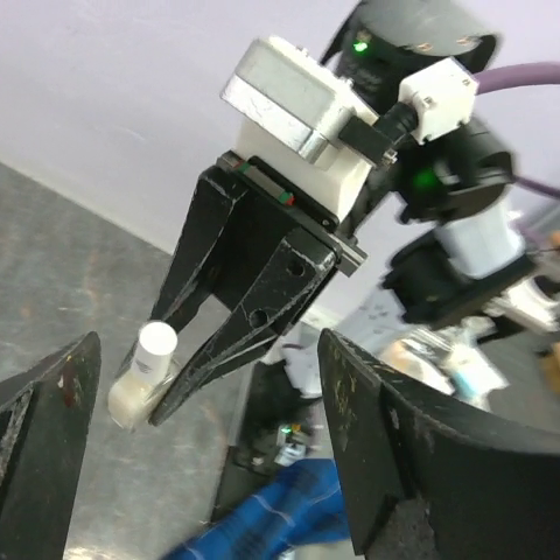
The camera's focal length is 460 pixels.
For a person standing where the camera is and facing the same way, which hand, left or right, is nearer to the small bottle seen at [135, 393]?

left

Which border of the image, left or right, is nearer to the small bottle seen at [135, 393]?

left

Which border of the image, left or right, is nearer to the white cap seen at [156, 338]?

left

